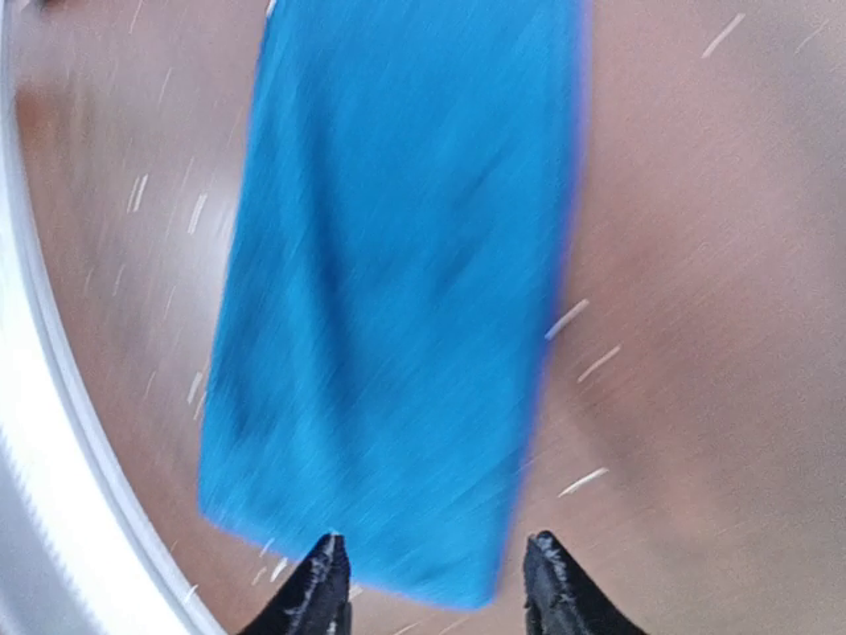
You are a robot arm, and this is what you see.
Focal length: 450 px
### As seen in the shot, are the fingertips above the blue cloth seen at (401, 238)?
No.

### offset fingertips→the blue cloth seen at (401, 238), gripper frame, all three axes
That's 0.5in left, 1.7in up and 4.4in forward.

